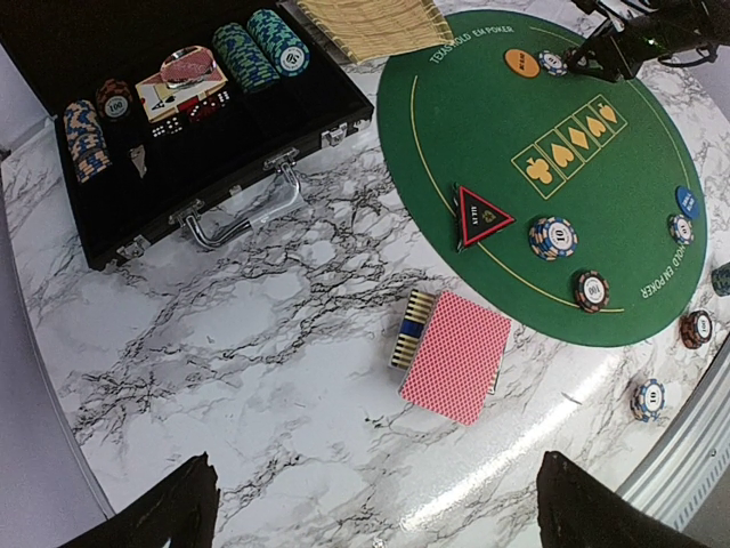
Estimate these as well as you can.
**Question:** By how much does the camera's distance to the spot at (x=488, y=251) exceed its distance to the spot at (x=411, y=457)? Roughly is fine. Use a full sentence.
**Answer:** With the spot at (x=411, y=457) set to zero depth, the spot at (x=488, y=251) sits at 5 centimeters.

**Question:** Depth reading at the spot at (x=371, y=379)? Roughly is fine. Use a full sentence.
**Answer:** In this image, the depth of the spot at (x=371, y=379) is roughly 31 centimeters.

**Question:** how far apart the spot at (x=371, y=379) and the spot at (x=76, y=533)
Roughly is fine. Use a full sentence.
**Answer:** Going straight from the spot at (x=371, y=379) to the spot at (x=76, y=533) covers 32 centimeters.

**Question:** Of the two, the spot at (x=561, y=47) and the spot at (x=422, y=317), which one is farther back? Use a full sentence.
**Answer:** Given the spot at (x=561, y=47) and the spot at (x=422, y=317), the farther one from the lens is the spot at (x=561, y=47).

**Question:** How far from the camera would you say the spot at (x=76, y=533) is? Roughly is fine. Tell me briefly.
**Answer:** The spot at (x=76, y=533) is at a depth of 23 centimeters.

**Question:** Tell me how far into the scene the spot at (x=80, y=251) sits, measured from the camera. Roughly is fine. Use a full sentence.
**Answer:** In this image, the depth of the spot at (x=80, y=251) is roughly 30 centimeters.

